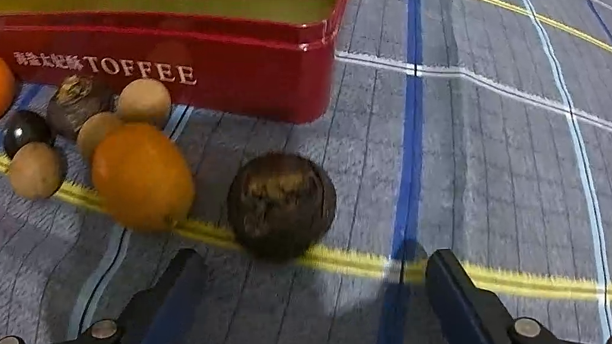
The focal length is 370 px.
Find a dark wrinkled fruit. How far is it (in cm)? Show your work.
Position in the image: (282, 199)
Edge pixels: (256, 254), (304, 158)
Size in the image = sqrt((304 - 256)^2 + (254 - 158)^2) = 107 px
Physical size ≈ 3.6 cm
Depth = focal length * physical size / size in the image = 370 * 3.6 / 107 = 12.4 cm
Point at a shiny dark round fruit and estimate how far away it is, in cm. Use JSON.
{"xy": [25, 126], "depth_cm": 12.6}
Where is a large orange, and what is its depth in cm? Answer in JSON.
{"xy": [140, 172], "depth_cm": 10.8}
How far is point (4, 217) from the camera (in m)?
0.120
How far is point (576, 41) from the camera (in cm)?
23.1
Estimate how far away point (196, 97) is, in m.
0.155
